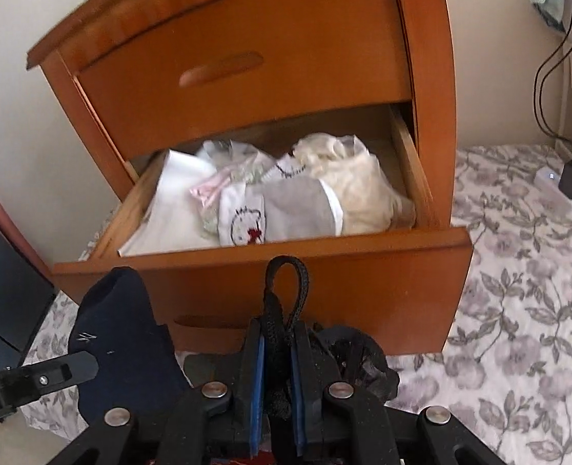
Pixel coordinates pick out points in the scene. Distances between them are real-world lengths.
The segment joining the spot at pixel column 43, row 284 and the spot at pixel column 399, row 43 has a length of 185.2 centimetres.
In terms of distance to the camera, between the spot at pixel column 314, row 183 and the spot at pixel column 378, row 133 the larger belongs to the spot at pixel column 378, row 133.
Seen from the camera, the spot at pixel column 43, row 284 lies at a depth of 133.2 centimetres.
